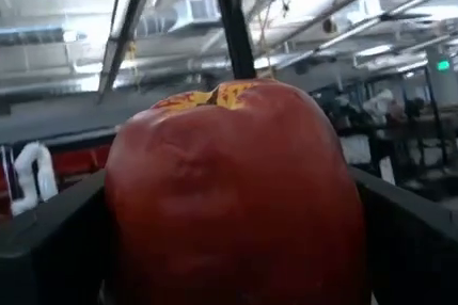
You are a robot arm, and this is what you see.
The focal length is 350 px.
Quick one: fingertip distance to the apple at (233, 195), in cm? 3.6 cm.
